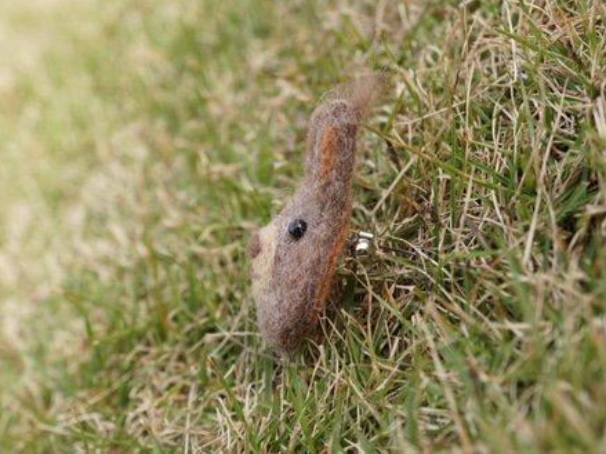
object length the squirrel-shaped felt figure: 2.2 inches
the squirrel-shaped felt figure distance from lens: 6.8 inches
